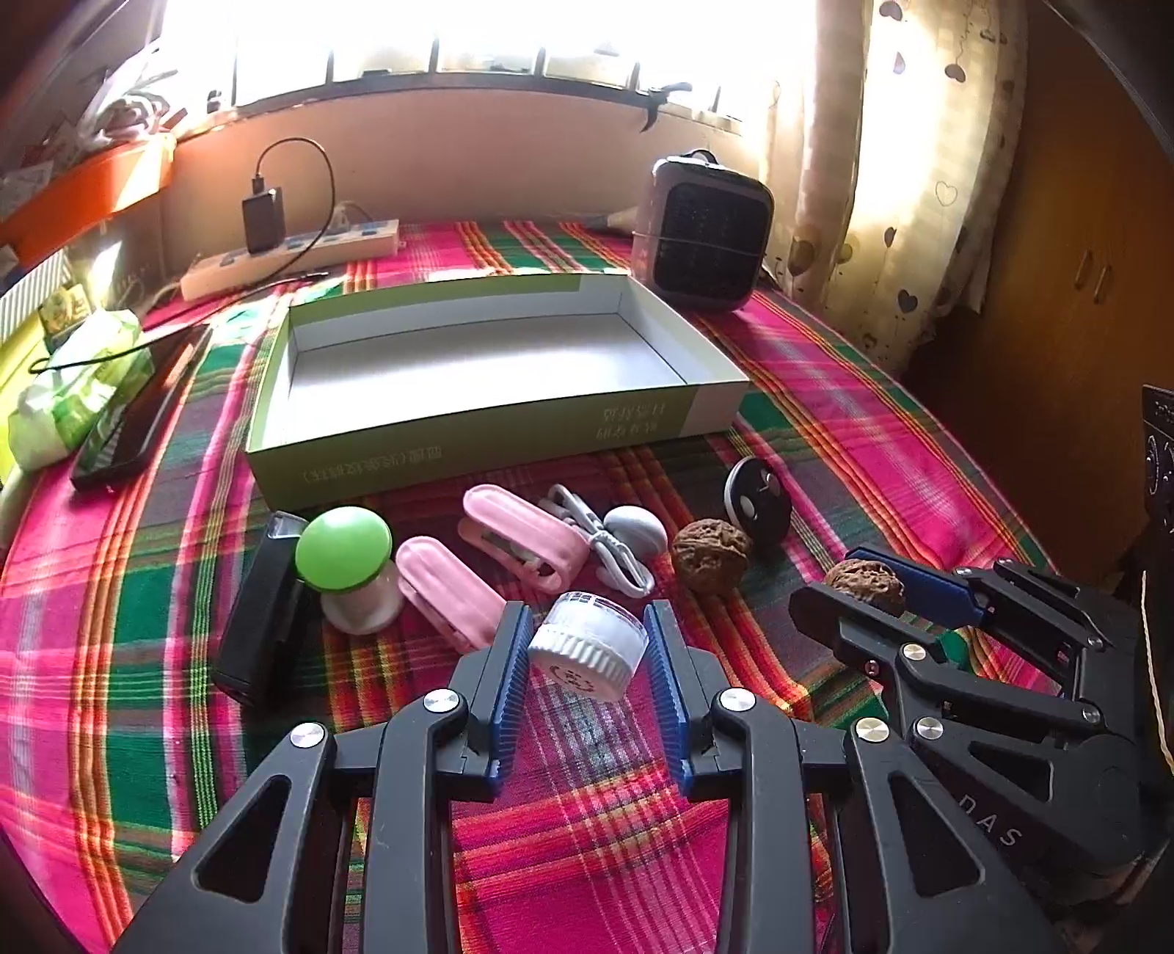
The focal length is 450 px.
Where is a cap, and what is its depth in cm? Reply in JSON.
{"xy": [588, 641], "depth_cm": 9.9}
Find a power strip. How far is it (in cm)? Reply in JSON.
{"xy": [368, 240], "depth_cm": 36.0}
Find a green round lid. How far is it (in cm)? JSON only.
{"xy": [344, 548], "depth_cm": 12.6}
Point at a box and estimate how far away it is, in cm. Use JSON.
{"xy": [385, 389], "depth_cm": 22.7}
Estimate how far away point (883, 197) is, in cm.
58.1
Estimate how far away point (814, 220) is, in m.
0.426
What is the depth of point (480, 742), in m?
0.070
